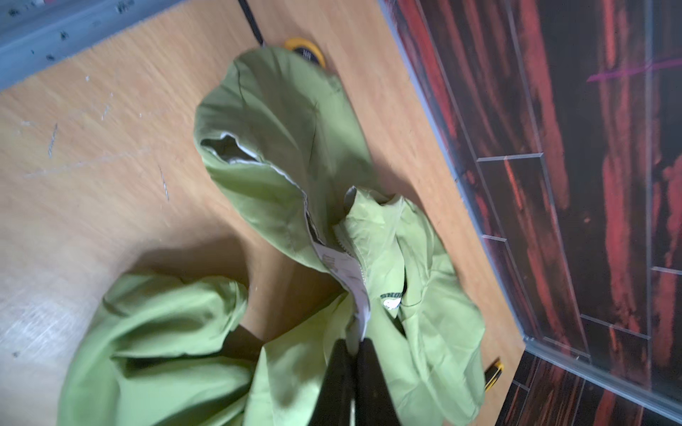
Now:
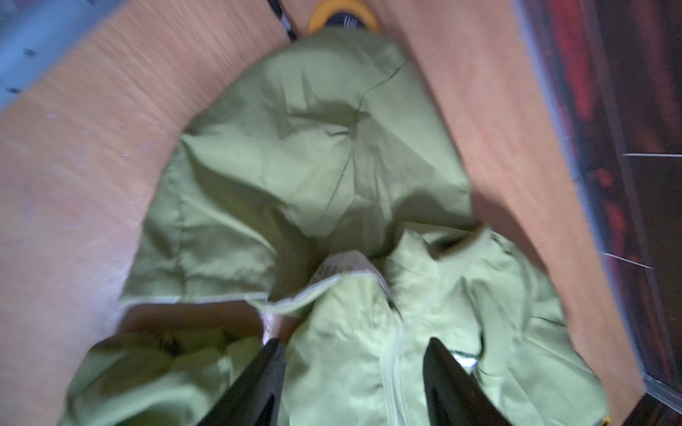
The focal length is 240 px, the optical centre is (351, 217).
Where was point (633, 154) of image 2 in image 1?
[480, 160]
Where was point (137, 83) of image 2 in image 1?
[157, 67]
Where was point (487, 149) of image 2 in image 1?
[396, 149]
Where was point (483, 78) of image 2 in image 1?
[390, 103]
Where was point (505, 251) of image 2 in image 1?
[412, 210]
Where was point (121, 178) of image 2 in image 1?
[135, 132]
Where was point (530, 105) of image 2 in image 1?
[421, 125]
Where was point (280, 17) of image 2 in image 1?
[261, 43]
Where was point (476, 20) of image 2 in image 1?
[383, 67]
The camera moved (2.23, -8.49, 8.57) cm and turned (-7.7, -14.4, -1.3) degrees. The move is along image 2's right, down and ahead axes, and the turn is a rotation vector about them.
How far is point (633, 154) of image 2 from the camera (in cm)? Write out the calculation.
Same point in image 1: (480, 160)
Lens distortion: small
Corrected for the turn = (480, 160) rotated by (7.7, 14.4, 1.3) degrees = (584, 113)
Disparity in x = 584 − 633 = -49 px
Pixels from centre = 584 − 351 = 233 px
Depth = (focal length × move right − pixels from centre × move ahead) / disparity = (240 × 2.23 − 233 × 8.57) / (-49) = (535.2 − 1996.81) / (-49) = -1461.61 / (-49) = 29.8 cm
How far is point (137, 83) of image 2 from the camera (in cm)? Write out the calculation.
Same point in image 1: (157, 67)
Lens distortion: small, but non-square pixels can throw off triangulation
Depth ≈ 16.1 cm
